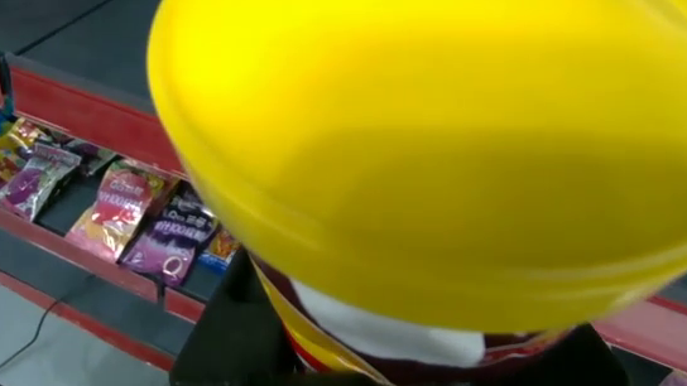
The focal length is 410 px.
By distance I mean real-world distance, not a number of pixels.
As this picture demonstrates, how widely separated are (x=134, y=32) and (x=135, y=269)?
1.406 ft

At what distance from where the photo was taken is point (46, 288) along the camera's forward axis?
41.11 inches

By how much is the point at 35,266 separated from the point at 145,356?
1.292 ft

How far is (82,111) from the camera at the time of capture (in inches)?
12.50

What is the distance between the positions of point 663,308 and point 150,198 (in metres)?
0.71

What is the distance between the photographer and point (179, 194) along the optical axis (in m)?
0.75

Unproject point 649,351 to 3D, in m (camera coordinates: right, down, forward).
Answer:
(0.181, 0.094, 0.247)

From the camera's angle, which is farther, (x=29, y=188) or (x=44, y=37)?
(x=29, y=188)

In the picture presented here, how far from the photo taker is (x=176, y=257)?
66.9 centimetres

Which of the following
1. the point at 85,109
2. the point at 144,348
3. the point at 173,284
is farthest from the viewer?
the point at 144,348

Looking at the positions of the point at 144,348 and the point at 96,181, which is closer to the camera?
the point at 96,181

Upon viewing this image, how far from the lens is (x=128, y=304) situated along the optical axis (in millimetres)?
1029

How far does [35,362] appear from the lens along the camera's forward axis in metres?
1.05

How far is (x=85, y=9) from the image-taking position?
39.2 cm

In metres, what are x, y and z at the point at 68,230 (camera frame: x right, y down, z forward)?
(-0.477, 0.065, 0.713)

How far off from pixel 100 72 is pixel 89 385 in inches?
39.50

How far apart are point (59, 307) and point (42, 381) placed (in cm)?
18.6

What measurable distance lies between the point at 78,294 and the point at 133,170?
50.9 cm

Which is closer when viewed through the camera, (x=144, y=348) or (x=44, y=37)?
(x=44, y=37)

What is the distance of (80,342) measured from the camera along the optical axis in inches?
42.24

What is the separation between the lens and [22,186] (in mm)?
740

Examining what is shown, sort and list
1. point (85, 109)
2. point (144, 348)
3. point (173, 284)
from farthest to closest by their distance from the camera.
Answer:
point (144, 348)
point (173, 284)
point (85, 109)

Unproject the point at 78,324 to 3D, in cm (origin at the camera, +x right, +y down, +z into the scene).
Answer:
(-67.2, 33.5, 104.2)
